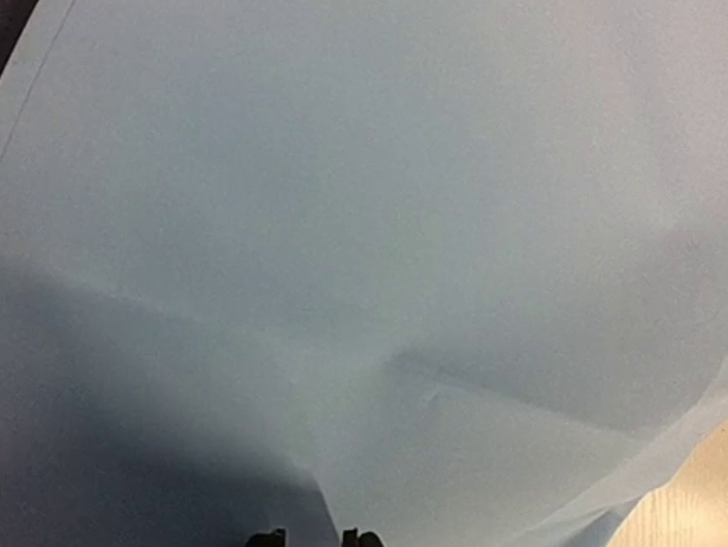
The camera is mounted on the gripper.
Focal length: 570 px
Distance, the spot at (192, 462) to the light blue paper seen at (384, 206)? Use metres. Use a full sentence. As the crow flies, the spot at (192, 462) to the light blue paper seen at (384, 206) is 0.053 metres.
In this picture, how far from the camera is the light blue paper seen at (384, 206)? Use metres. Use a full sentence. The light blue paper seen at (384, 206) appears at a camera distance of 0.099 metres.
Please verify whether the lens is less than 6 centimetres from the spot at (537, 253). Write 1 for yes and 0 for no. 0
